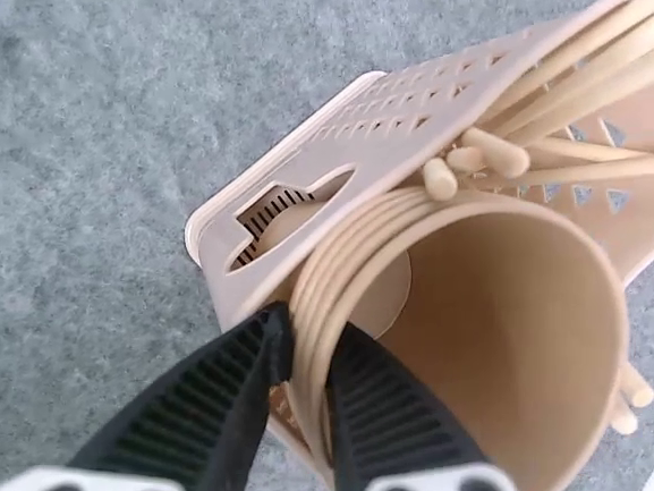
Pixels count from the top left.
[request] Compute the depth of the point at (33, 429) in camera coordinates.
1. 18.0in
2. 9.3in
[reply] 2
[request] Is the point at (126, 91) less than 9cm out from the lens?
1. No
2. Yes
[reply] 1
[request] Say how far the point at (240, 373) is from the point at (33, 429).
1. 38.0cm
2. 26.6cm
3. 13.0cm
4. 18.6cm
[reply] 4
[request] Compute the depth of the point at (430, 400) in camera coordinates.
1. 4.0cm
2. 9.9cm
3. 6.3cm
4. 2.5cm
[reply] 2
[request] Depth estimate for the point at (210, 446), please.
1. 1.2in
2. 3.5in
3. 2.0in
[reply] 2
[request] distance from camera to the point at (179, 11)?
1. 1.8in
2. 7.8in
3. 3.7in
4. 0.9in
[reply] 2
